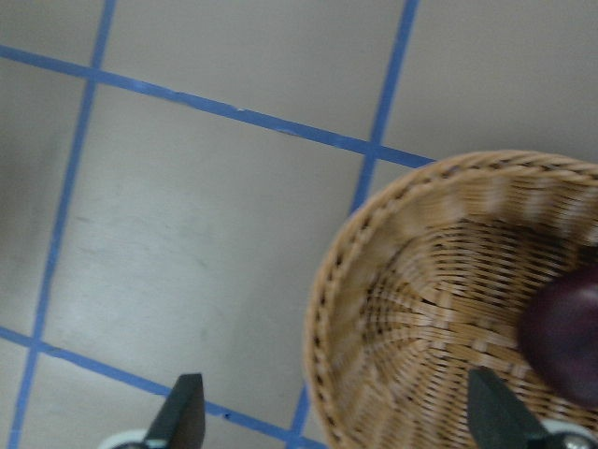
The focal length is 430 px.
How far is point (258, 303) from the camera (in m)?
0.349
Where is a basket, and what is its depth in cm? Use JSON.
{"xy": [431, 273], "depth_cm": 31.5}
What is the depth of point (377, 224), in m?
0.265
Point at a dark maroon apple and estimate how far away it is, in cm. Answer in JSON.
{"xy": [559, 322], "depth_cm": 27.3}
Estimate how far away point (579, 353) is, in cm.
27.0
